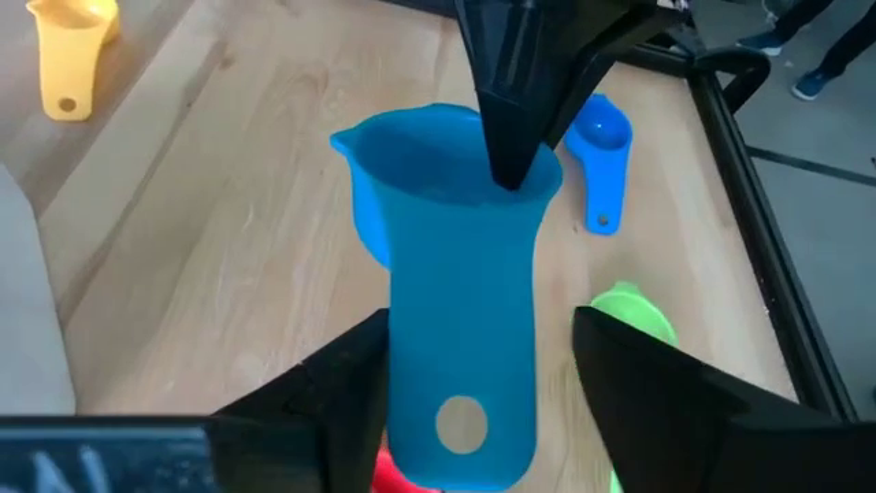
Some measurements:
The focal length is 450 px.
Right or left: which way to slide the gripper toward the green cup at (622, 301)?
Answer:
Right
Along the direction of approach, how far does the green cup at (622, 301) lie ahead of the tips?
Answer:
176mm
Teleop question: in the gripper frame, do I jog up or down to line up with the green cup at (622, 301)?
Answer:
Down
